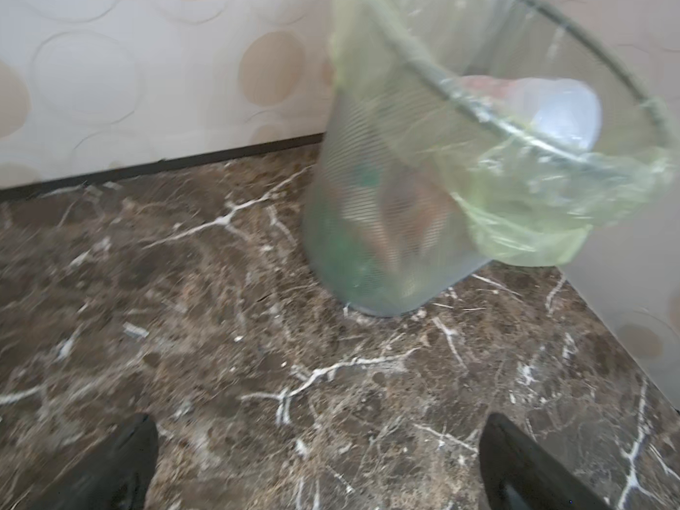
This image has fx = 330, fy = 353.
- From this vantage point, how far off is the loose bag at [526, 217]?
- 23.1 cm
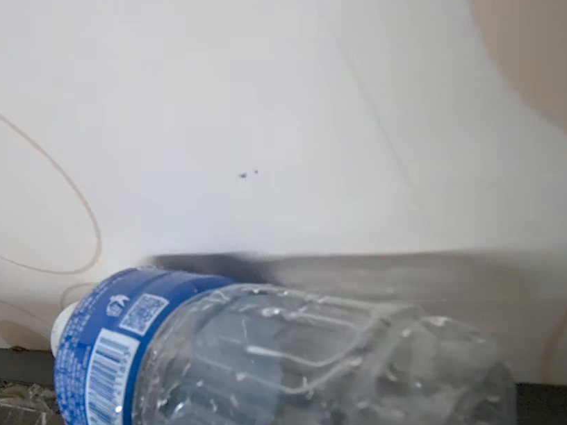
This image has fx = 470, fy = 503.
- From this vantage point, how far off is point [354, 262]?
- 13.8 cm
